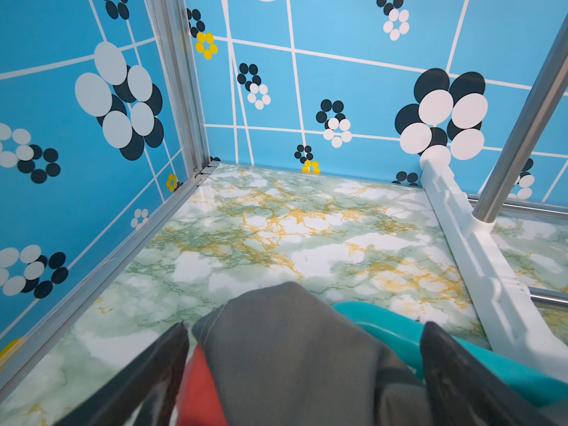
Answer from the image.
The z-distance from the camera to the spot at (492, 399) is 6cm.
The z-distance from the camera to the grey garment seen at (289, 361) is 10cm.
The z-distance from the camera to the spot at (85, 281) is 32cm.
The z-distance from the camera to the spot at (197, 394) is 9cm.
The z-distance from the camera to the spot at (59, 126) is 27cm.
The z-distance from the camera to the spot at (65, 183) is 29cm.
